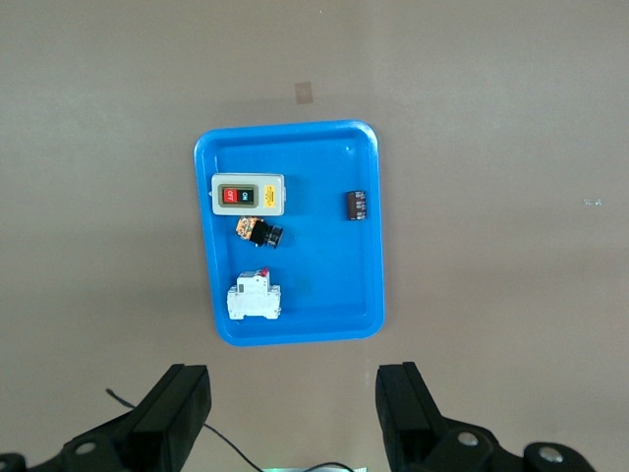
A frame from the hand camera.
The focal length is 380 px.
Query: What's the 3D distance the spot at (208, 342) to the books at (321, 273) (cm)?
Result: Books not found.
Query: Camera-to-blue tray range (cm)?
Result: 61 centimeters.
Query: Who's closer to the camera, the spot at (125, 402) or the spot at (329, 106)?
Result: The spot at (329, 106).
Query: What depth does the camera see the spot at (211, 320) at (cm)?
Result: 63 centimeters.
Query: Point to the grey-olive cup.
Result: Not in view.
